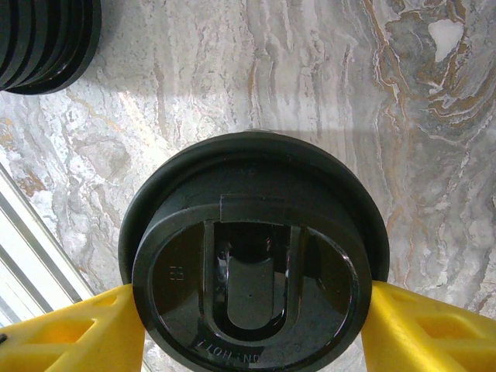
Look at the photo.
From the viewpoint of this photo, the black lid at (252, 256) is 3 inches away.
